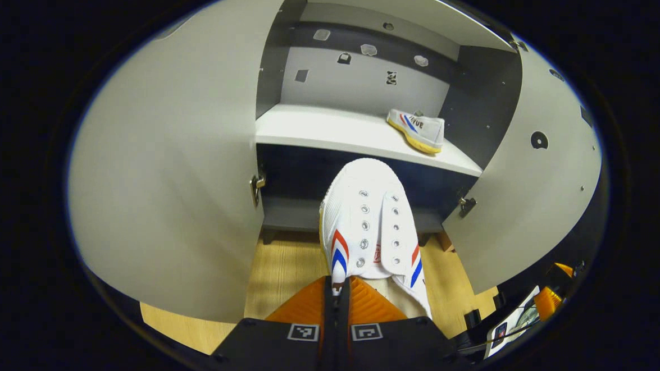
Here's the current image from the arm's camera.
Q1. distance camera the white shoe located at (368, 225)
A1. Around 13.6 centimeters.

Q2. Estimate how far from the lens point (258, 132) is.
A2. Point (258, 132) sits about 17.9 centimeters away.

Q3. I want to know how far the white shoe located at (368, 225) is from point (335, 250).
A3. Just about 3.6 centimeters.

